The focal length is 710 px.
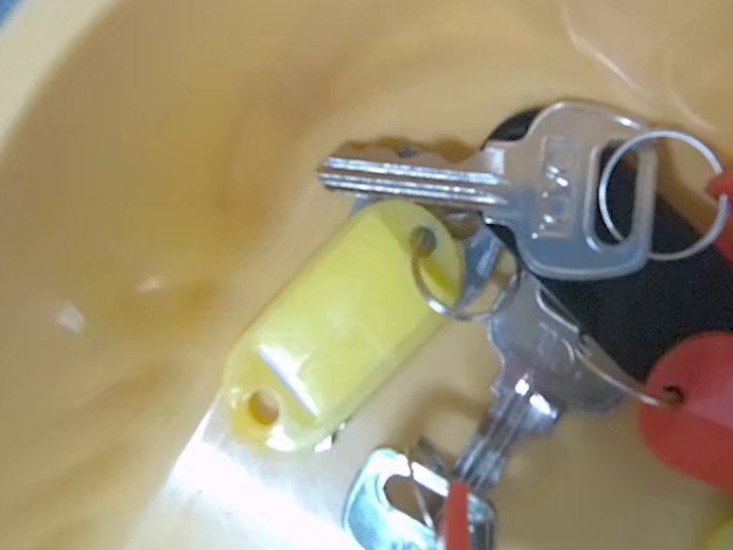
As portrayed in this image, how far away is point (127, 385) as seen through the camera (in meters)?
0.112

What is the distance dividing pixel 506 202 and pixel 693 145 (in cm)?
2.8

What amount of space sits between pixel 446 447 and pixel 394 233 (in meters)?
0.036

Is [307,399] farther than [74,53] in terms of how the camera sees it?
Yes

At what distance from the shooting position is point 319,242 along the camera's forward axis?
121 millimetres

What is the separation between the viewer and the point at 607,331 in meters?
0.107

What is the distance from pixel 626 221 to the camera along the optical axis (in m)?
0.104

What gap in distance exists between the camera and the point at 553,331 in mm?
112

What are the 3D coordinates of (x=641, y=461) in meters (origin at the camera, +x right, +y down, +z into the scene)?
(0.046, 0.028, 0.115)

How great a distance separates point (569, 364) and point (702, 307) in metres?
0.022

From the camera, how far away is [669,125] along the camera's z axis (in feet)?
0.326

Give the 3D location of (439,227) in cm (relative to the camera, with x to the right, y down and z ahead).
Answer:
(1.2, -0.7, 11.3)

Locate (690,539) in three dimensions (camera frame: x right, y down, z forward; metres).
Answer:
(0.054, 0.041, 0.116)

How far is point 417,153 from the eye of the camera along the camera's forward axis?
11.4cm

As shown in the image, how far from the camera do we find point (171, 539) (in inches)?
5.31

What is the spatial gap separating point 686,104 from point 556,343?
0.130 ft

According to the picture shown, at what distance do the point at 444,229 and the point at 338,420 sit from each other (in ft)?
0.113

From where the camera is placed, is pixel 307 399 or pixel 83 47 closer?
pixel 83 47

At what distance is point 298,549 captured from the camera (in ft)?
0.427

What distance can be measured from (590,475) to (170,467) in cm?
7.3
